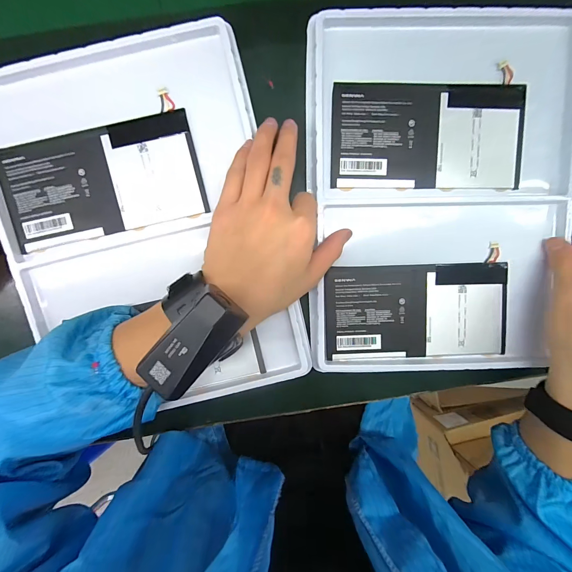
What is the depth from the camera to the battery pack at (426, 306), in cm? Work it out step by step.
Edge pixels: (324, 313), (506, 309)
Real size parallel to the image plane ≈ 17.7 cm
Apparent size = √((506 - 324)² + (313 - 309)²) = 182 px
Focal length ≈ 300 px
Depth = focal length × real size / apparent size = 300 × 17.7 / 182 = 29.2 cm
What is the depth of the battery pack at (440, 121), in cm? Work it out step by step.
Edge pixels: (331, 129), (523, 129)
Real size parallel to the image plane ≈ 17.5 cm
Apparent size = 523 - 331 = 192 px
Depth = focal length × real size / apparent size = 300 × 17.5 / 192 = 27.3 cm
